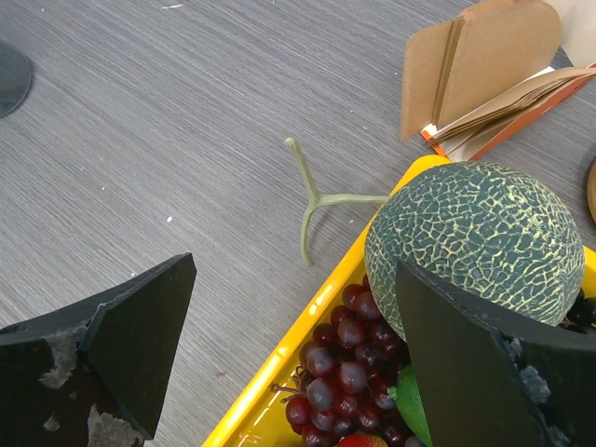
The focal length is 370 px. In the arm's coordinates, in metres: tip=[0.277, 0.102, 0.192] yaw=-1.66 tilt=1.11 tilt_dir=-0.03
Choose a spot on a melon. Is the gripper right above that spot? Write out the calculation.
Melon: pixel (480, 223)
Where the gripper would land: (318, 290)
Offset right in the picture ~ 0.086 m
Offset up in the picture ~ 0.024 m
Picture right, in the arm's axes = (cos(yaw), sin(yaw)) = (cos(-1.66), sin(-1.66)) = (-0.089, -0.996)
Picture up, in the arm's axes = (-sin(yaw), cos(yaw)) = (0.996, -0.089)
Move = offset right * picture right + offset up * picture up = 0.086 * (-0.089, -0.996) + 0.024 * (0.996, -0.089) = (0.016, -0.088) m
Target = tip + move = (0.277, 0.102) + (0.016, -0.088) = (0.293, 0.014) m
Distance to move = sqrt(0.016**2 + (-0.088)**2) = 0.089 m
Lined up (within 0.02 m)? 0.089 >= 0.02, so no
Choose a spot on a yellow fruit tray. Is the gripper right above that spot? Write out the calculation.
Yellow fruit tray: pixel (264, 418)
Where the gripper would land: (318, 290)
Offset right in the picture ~ -0.046 m
Offset up in the picture ~ -0.105 m
Picture right, in the arm's axes = (cos(yaw), sin(yaw)) = (cos(-1.66), sin(-1.66)) = (-0.089, -0.996)
Picture up, in the arm's axes = (-sin(yaw), cos(yaw)) = (0.996, -0.089)
Move = offset right * picture right + offset up * picture up = -0.046 * (-0.089, -0.996) + (-0.105) * (0.996, -0.089) = (-0.100, 0.055) m
Target = tip + move = (0.277, 0.102) + (-0.100, 0.055) = (0.177, 0.157) m
Distance to move = sqrt((-0.100)**2 + 0.055**2) = 0.114 m
Lined up (within 0.02 m)? 0.114 >= 0.02, so no
